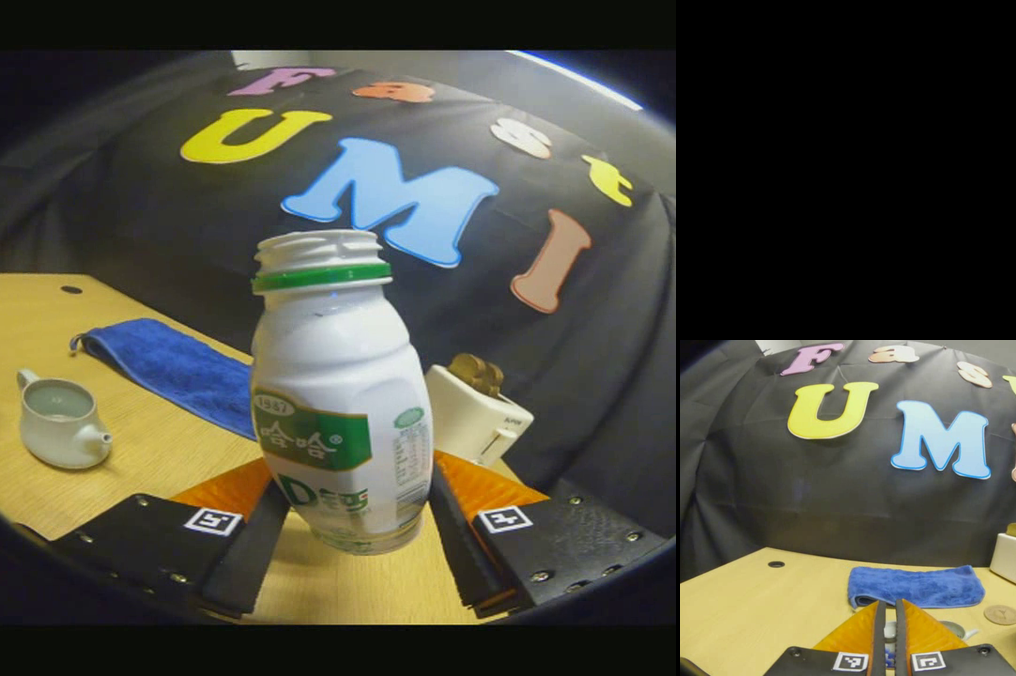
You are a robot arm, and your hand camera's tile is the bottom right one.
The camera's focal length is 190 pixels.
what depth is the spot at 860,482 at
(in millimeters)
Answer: 686 mm or so.
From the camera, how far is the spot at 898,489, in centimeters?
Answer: I'd say 66.3 cm.
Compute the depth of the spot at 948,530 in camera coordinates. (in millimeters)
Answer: Maybe 635 mm.
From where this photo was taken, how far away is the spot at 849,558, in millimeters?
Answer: Roughly 726 mm from the viewpoint.
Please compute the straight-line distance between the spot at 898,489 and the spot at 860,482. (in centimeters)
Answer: Estimated: 14.0 cm.
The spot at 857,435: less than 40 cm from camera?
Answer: No.
